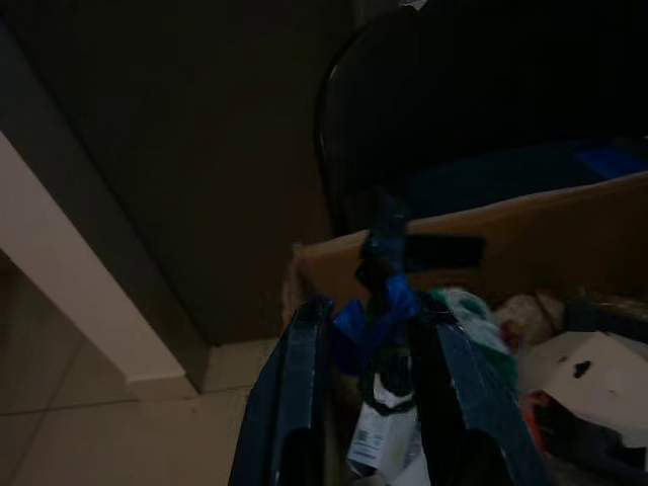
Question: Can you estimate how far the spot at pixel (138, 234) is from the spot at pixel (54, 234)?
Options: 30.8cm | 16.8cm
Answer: 16.8cm

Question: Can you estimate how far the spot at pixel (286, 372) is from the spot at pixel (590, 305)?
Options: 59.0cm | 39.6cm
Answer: 39.6cm

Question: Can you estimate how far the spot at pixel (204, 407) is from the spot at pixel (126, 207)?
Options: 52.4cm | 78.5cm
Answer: 52.4cm

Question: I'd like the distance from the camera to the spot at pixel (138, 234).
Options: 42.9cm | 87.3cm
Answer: 87.3cm

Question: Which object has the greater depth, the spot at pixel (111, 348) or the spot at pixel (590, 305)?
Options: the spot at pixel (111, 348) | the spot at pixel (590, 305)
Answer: the spot at pixel (111, 348)

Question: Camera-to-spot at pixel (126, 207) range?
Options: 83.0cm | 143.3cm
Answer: 83.0cm

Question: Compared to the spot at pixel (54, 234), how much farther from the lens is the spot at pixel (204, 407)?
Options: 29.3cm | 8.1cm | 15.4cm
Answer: 29.3cm

